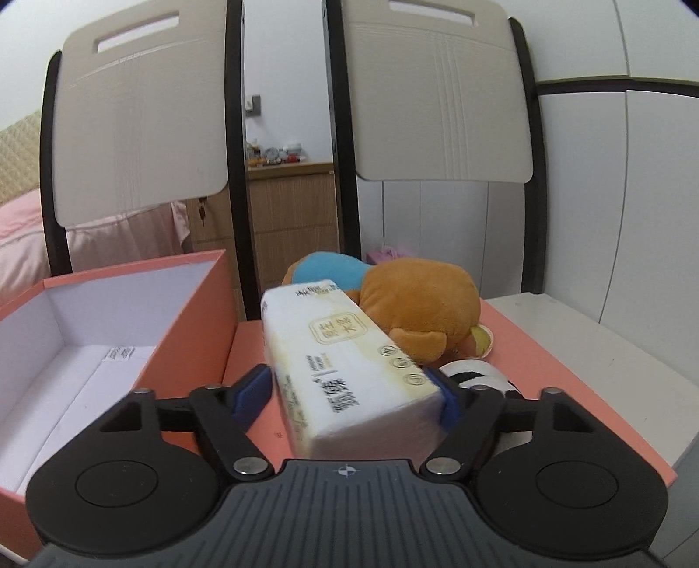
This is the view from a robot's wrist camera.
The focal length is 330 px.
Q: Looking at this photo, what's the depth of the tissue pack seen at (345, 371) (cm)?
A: 11.9 centimetres.
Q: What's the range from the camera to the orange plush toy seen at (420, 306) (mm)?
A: 240 millimetres.
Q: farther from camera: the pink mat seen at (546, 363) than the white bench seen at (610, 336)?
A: No.
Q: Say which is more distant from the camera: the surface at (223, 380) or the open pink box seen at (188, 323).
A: The surface at (223, 380).
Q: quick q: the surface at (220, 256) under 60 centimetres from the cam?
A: Yes.
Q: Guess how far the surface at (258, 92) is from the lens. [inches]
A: 42.1 inches.
